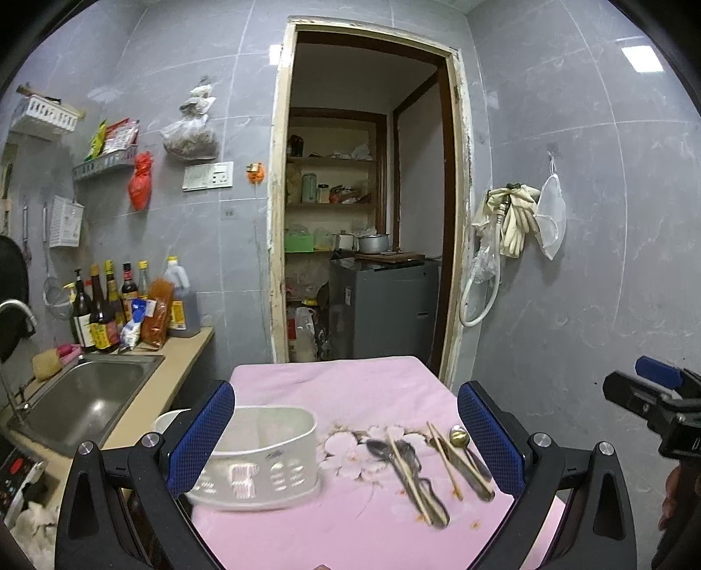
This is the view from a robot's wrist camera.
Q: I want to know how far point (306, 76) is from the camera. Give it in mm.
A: 1469 millimeters
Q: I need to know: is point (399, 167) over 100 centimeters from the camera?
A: yes
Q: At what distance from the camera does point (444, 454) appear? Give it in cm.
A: 35.7 centimeters
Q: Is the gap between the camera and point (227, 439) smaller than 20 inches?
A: yes
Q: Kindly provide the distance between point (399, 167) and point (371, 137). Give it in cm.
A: 42.1 centimeters
